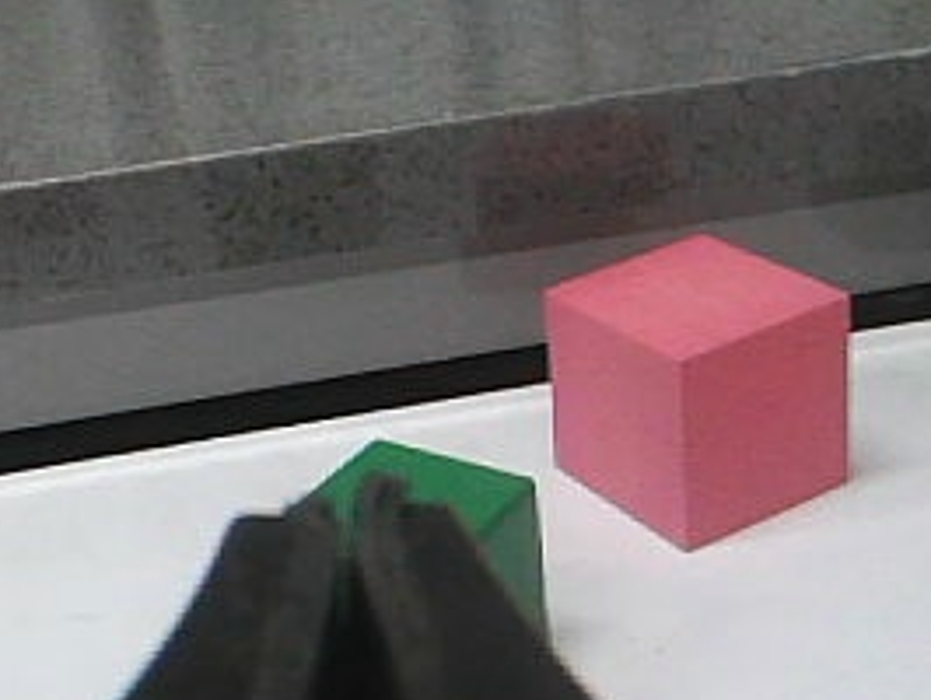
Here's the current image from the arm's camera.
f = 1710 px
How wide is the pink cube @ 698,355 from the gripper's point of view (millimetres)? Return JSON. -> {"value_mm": 81}
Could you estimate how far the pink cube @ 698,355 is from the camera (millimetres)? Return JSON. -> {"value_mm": 449}
